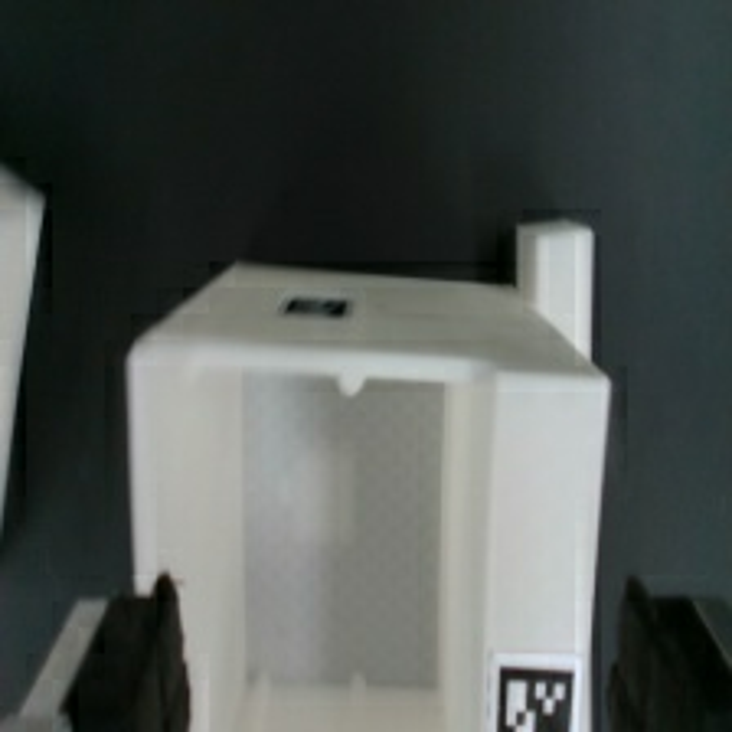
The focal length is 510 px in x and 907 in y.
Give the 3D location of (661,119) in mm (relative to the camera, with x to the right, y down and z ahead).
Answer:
(122, -57, 218)

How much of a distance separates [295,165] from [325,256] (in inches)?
1.00

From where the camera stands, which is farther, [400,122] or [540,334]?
[400,122]

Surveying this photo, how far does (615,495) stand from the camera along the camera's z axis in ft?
0.780

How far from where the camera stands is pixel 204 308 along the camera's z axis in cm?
16.6

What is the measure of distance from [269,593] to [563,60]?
0.187 m

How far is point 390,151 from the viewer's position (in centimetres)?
22.2

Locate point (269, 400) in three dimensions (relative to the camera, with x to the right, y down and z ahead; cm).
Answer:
(-4.6, 1.0, 23.4)

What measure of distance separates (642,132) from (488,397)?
0.131 m

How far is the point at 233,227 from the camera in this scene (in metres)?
0.227

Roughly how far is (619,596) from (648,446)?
0.139ft

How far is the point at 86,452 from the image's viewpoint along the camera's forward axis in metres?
0.240

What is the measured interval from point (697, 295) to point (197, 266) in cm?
22.0

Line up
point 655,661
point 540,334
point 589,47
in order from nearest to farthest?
1. point 655,661
2. point 540,334
3. point 589,47

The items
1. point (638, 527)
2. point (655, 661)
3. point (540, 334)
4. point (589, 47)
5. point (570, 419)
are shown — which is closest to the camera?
point (655, 661)

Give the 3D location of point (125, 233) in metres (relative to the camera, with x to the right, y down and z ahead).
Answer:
(-0.108, -0.031, 0.228)

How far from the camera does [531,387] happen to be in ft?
0.429

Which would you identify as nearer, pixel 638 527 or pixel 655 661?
pixel 655 661

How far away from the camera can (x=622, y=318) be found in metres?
0.228

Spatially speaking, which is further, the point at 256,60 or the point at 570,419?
the point at 256,60

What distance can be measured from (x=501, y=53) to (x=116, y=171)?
16.7 cm

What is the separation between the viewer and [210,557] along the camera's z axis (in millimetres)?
190

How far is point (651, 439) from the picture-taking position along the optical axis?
23.4cm
